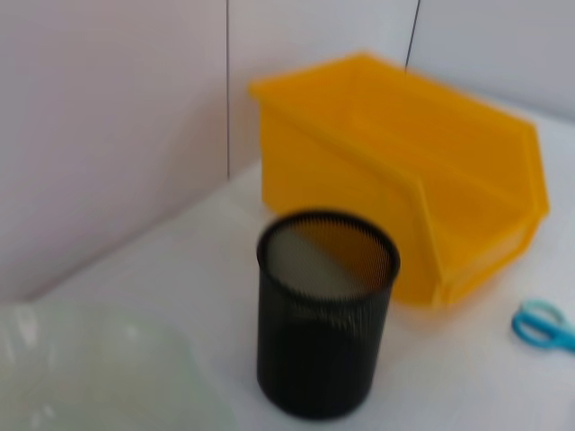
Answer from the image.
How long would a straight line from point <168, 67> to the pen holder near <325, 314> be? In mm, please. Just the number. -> 244
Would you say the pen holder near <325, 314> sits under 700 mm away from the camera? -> yes
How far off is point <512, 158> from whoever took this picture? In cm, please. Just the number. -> 43.5
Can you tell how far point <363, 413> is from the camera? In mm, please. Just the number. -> 347
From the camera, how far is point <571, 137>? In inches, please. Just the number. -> 26.0
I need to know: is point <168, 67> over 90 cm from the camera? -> no
